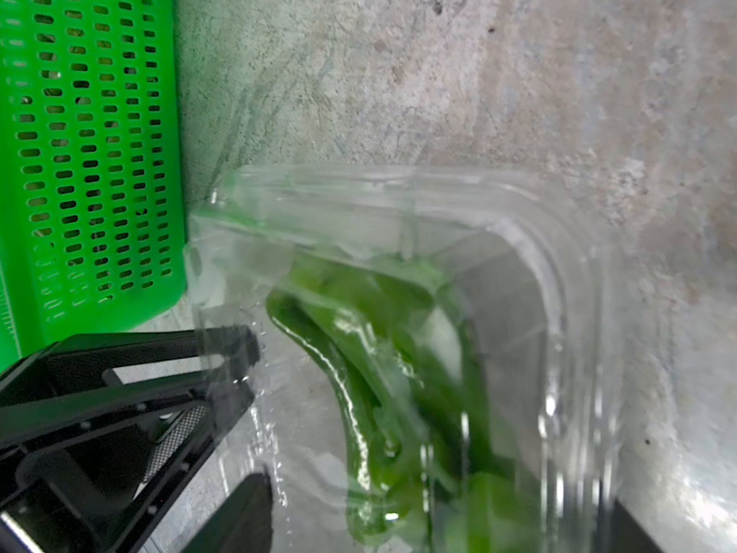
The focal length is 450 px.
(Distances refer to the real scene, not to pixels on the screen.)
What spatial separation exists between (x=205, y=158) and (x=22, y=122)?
8.4 cm

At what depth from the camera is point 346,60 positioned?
0.18m

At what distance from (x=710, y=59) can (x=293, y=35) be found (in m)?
0.17

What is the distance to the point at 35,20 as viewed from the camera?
0.687 ft

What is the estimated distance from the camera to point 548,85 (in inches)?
5.08

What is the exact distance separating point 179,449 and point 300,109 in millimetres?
138

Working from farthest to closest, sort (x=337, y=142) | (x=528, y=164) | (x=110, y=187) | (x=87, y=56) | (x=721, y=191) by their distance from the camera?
(x=110, y=187)
(x=87, y=56)
(x=337, y=142)
(x=528, y=164)
(x=721, y=191)

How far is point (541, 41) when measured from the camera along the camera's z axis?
127 mm

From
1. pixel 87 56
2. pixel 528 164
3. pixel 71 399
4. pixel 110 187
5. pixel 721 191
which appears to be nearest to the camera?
pixel 721 191

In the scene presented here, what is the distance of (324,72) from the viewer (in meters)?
0.20

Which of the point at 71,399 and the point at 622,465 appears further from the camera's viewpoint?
the point at 71,399

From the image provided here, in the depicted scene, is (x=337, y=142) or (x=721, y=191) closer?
(x=721, y=191)

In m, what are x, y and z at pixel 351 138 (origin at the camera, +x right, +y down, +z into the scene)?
(-0.007, -0.056, 0.193)

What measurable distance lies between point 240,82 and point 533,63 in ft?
0.53

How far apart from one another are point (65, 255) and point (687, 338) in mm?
273

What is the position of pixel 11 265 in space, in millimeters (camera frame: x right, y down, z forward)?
(-156, -6, 226)

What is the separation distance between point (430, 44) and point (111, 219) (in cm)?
19.7

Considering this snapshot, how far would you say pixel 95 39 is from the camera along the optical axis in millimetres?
231

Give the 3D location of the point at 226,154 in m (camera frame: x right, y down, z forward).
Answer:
(-0.077, -0.065, 0.262)

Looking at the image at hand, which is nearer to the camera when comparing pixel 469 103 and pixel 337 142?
pixel 469 103

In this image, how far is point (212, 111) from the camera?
262mm

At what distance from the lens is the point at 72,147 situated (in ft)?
0.78

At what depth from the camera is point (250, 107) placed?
0.780 feet
